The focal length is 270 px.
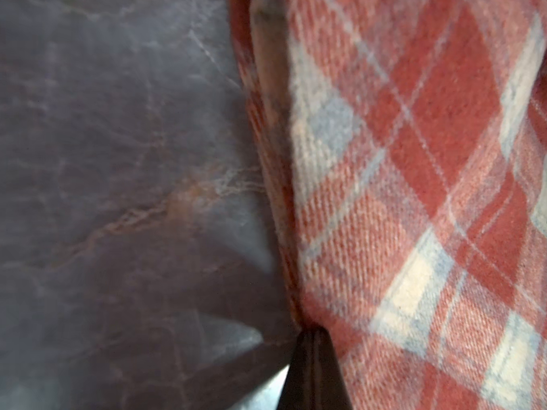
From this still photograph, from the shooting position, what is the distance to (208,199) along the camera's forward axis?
0.287 feet

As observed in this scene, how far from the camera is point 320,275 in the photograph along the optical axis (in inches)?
3.39

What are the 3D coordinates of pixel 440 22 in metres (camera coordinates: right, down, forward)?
(0.047, -0.048, 0.068)

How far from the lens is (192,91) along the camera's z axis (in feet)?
0.274

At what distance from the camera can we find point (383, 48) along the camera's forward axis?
0.067 meters

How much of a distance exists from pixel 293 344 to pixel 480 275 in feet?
0.315

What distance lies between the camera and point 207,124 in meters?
0.086

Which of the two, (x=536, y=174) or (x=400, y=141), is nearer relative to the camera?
(x=400, y=141)

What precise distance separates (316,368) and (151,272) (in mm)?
53

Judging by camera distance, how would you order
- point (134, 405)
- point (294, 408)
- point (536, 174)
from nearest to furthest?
point (294, 408) < point (134, 405) < point (536, 174)

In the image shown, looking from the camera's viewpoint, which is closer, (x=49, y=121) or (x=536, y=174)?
(x=49, y=121)

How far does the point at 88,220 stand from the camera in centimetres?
7.8

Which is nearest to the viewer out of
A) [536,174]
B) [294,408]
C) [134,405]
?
[294,408]

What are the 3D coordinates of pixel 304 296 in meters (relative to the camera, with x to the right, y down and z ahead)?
(0.010, 0.027, 0.087)

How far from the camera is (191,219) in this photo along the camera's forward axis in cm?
8.6

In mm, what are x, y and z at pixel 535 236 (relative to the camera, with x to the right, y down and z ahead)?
(154, 17, 140)

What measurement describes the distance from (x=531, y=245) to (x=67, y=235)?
0.689 feet

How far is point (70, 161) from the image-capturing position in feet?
0.250

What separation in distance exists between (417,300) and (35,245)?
0.402 feet

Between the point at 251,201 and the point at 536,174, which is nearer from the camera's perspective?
the point at 251,201

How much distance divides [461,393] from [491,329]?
3.3 centimetres

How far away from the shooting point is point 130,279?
0.082 m

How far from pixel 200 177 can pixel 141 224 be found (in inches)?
0.77
